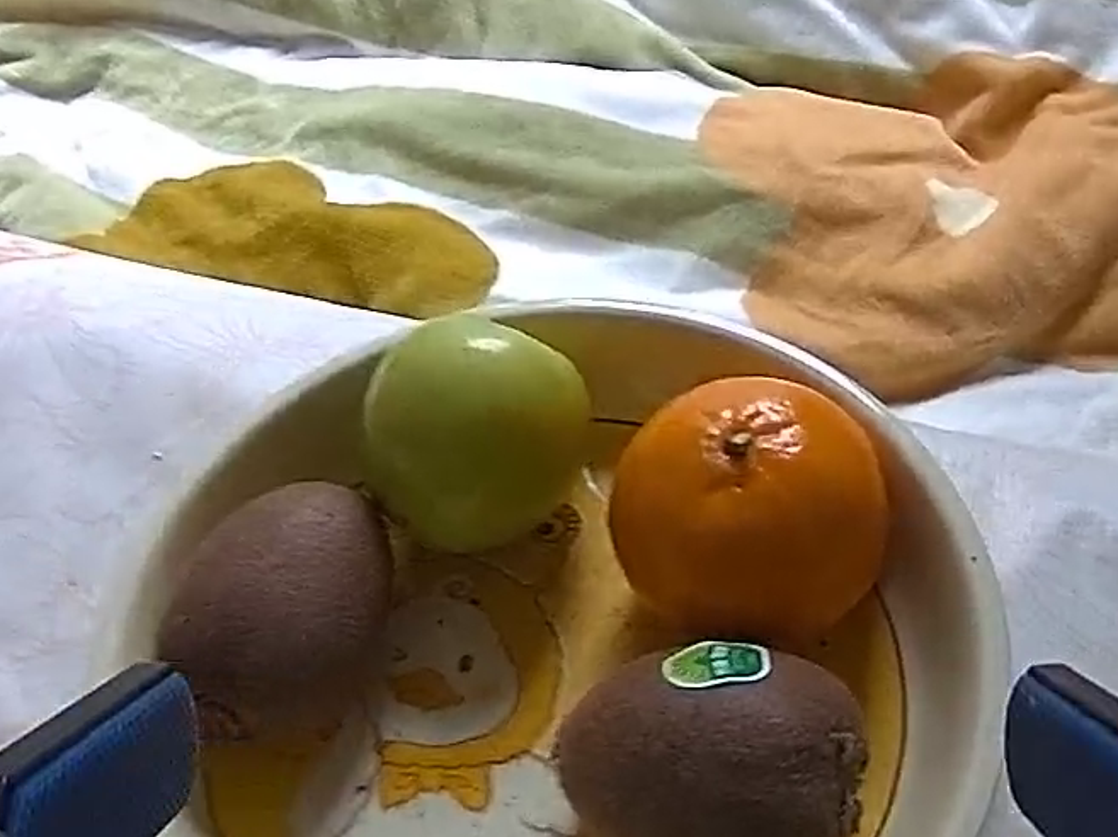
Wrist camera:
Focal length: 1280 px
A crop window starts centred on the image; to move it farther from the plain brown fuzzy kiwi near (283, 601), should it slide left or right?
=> Right
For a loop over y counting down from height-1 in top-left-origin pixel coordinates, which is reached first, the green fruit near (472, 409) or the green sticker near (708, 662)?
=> The green sticker
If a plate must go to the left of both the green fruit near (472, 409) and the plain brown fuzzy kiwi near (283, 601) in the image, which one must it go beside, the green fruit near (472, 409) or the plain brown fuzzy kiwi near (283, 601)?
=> The plain brown fuzzy kiwi
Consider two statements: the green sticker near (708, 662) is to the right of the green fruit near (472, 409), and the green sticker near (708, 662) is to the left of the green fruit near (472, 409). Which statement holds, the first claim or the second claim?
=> The first claim
